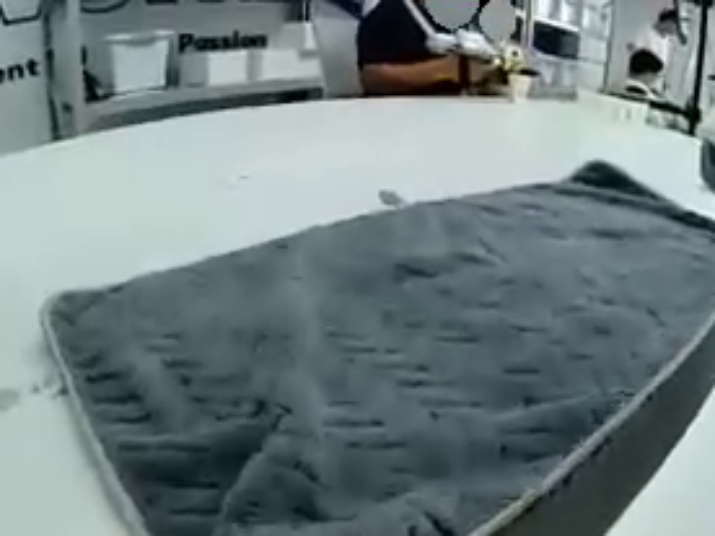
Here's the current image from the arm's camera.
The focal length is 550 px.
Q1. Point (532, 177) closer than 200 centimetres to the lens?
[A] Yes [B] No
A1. [A] Yes

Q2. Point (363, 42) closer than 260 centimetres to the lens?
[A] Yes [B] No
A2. [A] Yes

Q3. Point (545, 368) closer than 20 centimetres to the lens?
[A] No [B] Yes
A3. [A] No

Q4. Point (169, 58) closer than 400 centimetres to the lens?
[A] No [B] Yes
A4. [B] Yes

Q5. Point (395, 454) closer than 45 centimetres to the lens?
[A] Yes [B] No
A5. [A] Yes

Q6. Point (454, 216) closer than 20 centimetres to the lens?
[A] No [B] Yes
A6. [A] No

